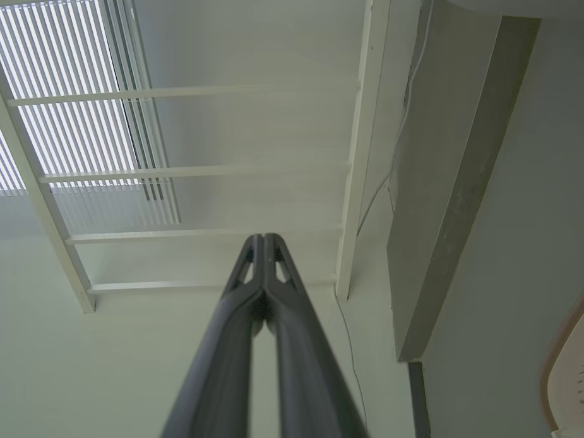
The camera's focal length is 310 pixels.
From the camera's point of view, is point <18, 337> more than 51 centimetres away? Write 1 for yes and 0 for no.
1

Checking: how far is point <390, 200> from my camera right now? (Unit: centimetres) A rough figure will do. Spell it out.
one hundred four centimetres

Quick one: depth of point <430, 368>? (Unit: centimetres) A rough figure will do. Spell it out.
ninety-seven centimetres

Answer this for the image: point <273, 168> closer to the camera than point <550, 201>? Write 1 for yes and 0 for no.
0

